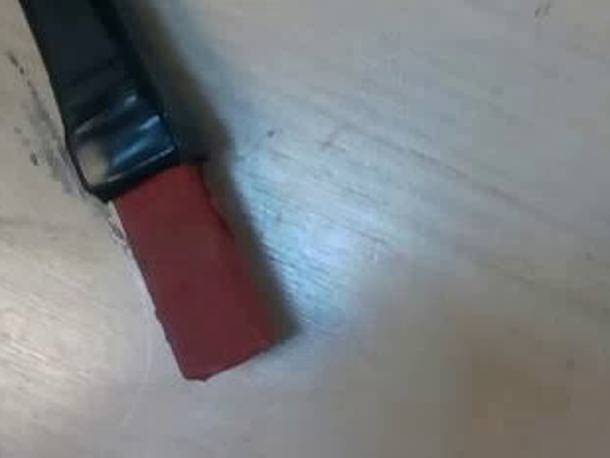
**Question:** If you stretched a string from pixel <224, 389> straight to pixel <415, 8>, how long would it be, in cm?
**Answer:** 10.2 cm

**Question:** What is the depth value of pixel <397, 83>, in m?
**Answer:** 0.285 m

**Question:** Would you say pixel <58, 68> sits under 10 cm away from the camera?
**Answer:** Nope

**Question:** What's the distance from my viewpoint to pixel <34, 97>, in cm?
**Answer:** 29.8 cm

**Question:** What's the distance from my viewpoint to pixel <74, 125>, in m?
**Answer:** 0.271 m

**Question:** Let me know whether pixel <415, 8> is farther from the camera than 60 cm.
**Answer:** Nope

